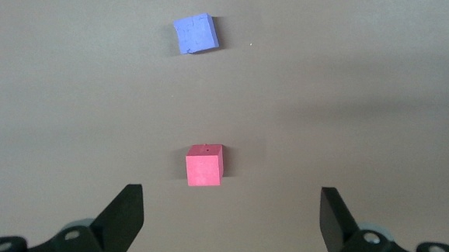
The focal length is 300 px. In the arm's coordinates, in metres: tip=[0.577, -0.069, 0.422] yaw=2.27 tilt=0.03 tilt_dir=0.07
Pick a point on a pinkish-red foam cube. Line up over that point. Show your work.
Pinkish-red foam cube: at (204, 158)
Going straight down, the gripper lands at: (249, 97)
Offset right in the image ≈ -0.083 m
Offset up in the image ≈ -0.102 m
Image right, in the arm's axes = (cos(yaw), sin(yaw)) = (cos(2.27), sin(2.27)) = (-0.644, 0.765)
Image up, in the arm's axes = (-sin(yaw), cos(yaw)) = (-0.765, -0.644)
Move = offset right × image right + offset up × image up = -0.083 × (-0.644, 0.765) + (-0.102) × (-0.765, -0.644) = (0.131, 0.002) m
Goal = tip + move = (0.577, -0.069) + (0.131, 0.002) = (0.708, -0.067) m
Length of the move = √(0.131² + 0.002²) = 0.131 m
Already lined up (within 0.02 m)? 0.131 ≥ 0.02, so no
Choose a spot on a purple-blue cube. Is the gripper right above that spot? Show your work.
Purple-blue cube: at (196, 30)
Going straight down, the gripper lands at: (249, 97)
Offset right in the image ≈ -0.087 m
Offset up in the image ≈ 0.127 m
Image right, in the arm's axes = (cos(yaw), sin(yaw)) = (cos(2.27), sin(2.27)) = (-0.644, 0.765)
Image up, in the arm's axes = (-sin(yaw), cos(yaw)) = (-0.765, -0.644)
Move = offset right × image right + offset up × image up = -0.087 × (-0.644, 0.765) + 0.127 × (-0.765, -0.644) = (-0.041, -0.148) m
Goal = tip + move = (0.577, -0.069) + (-0.041, -0.148) = (0.536, -0.217) m
Length of the move = √((-0.041)² + (-0.148)²) = 0.154 m
Lined up (within 0.02 m)? 0.154 ≥ 0.02, so no
